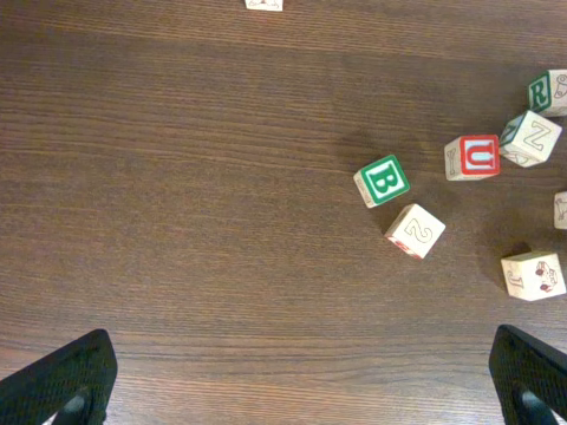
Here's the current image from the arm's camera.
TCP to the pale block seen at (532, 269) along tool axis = 0.169 metres
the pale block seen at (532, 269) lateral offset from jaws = right 0.171 metres
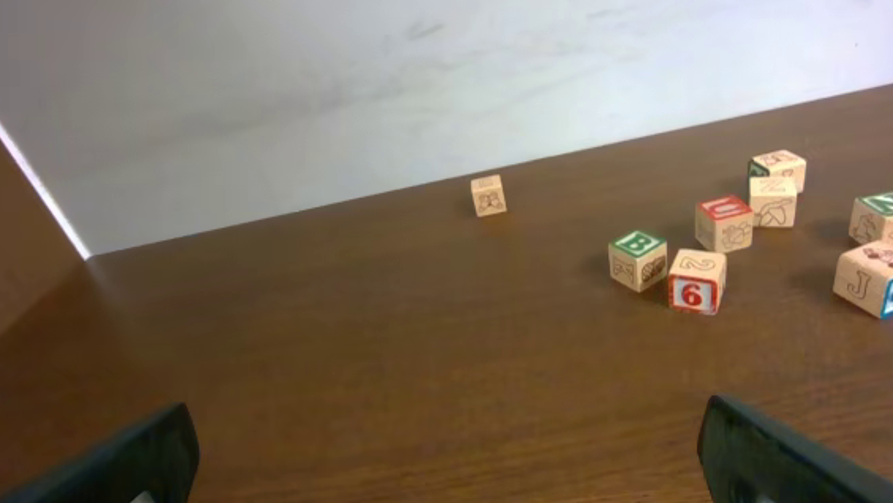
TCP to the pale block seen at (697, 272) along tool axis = 0.217 metres
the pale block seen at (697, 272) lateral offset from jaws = right 0.159 metres
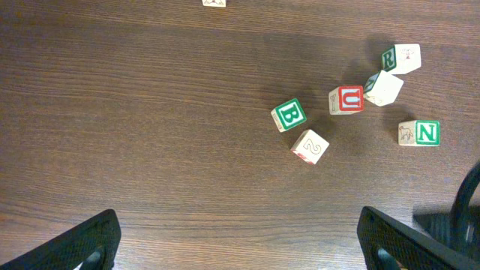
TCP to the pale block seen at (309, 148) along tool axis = 0.181 metres
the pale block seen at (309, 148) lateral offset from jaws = right 0.082 metres
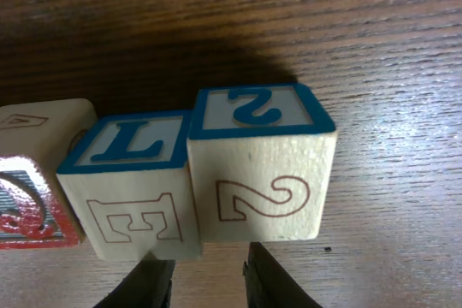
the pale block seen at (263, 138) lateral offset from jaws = right 0.011 metres
